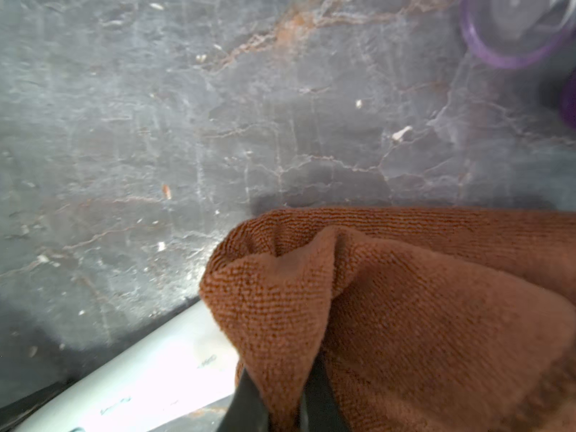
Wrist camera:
camera range to the spot at [90, 247] (inches): 4.5
range to the spot at [253, 377] (inches): 2.6
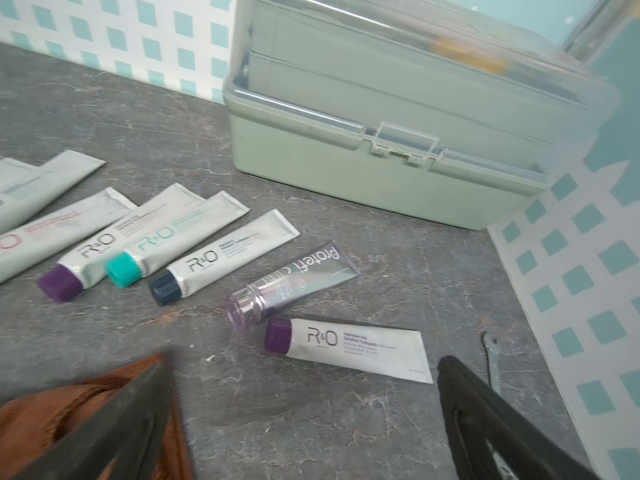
camera range to the spot at [294, 169] (inches): 14.3
range to the spot at [23, 117] (inches): 13.2
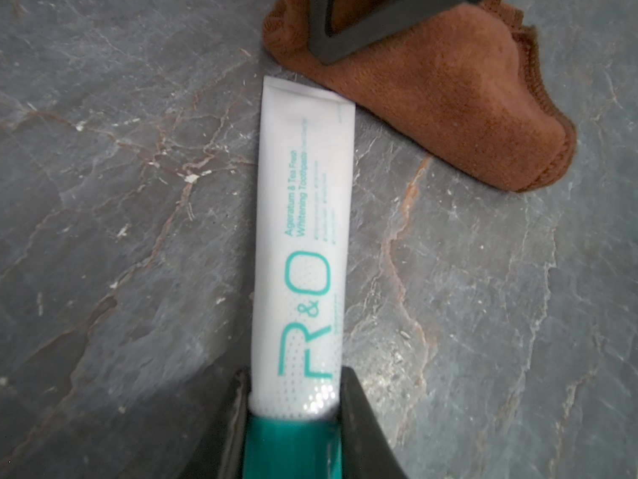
camera range to the spot at [70, 111] (inches): 4.1
range to the spot at [102, 336] (inches): 3.5
